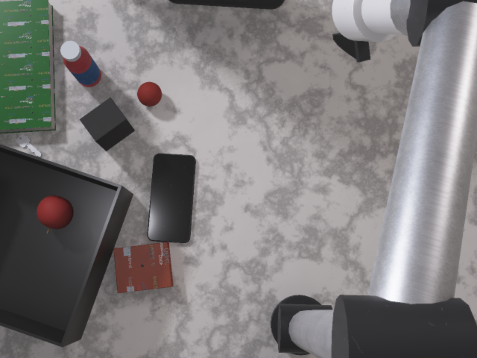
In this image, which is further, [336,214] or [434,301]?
[336,214]

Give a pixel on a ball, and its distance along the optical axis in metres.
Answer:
[149, 94], 1.134 metres

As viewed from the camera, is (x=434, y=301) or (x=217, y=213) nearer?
(x=434, y=301)

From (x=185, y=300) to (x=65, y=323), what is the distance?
204 mm

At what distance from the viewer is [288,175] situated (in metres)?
1.158

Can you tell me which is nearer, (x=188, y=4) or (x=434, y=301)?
(x=434, y=301)

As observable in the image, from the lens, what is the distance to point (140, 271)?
1.105m

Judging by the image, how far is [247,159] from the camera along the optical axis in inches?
45.73

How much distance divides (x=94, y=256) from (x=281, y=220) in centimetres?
32.6

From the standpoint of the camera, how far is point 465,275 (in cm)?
113.6

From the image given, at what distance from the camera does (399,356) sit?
1.308ft

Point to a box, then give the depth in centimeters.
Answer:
(143, 267), 110.6 centimeters

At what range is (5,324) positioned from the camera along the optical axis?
1004 millimetres

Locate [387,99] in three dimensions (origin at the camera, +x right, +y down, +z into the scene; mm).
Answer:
(264, -141, 1177)

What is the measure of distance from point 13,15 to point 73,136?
0.238m

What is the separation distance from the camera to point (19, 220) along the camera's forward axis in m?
1.143

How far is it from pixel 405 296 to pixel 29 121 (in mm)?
869

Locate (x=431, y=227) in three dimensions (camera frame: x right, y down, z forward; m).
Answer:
(0.131, 0.033, 0.450)

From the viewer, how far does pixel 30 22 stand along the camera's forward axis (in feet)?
3.816
